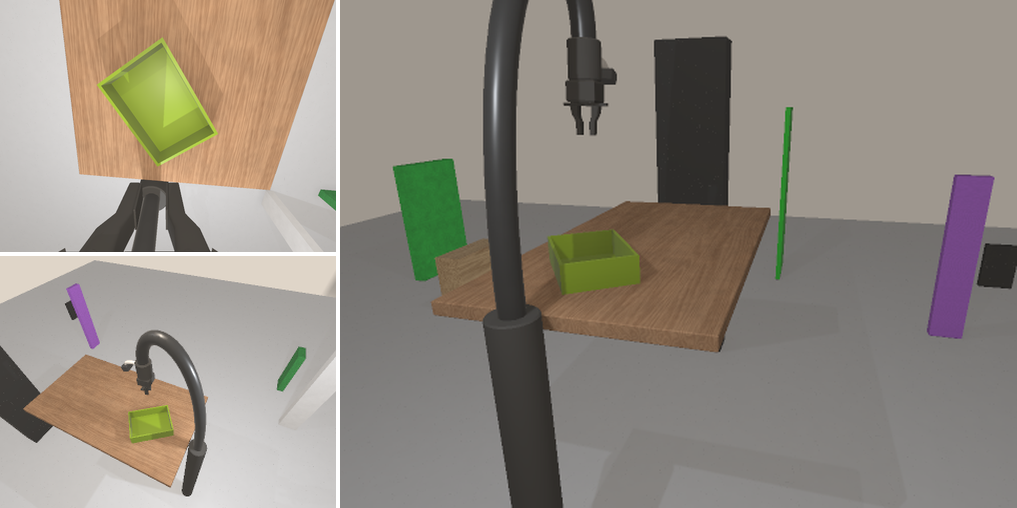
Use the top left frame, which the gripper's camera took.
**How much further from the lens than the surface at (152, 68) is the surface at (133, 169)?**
8.8 cm.

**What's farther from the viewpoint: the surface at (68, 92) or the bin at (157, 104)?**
The surface at (68, 92).

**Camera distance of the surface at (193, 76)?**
36.6 cm.

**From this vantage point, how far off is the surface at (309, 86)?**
122.0 cm.

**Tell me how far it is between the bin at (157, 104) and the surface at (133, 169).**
19.6 cm.

